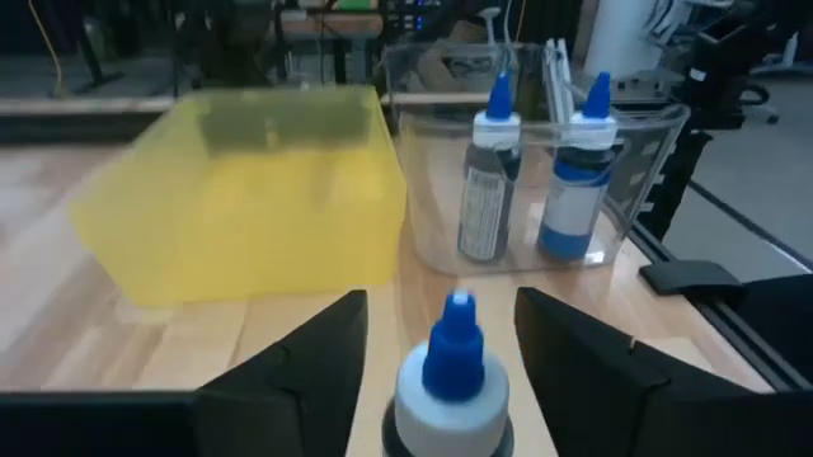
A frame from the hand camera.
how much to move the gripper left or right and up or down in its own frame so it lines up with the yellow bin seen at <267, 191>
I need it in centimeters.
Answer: 14.3 cm to the left, 3.9 cm down
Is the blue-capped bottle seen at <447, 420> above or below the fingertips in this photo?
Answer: below
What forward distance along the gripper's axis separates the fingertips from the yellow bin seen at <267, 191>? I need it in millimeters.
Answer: 275 mm
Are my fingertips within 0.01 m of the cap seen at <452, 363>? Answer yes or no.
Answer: no
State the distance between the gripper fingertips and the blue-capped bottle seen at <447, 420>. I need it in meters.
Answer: 0.031 m
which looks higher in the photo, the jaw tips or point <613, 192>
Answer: point <613, 192>
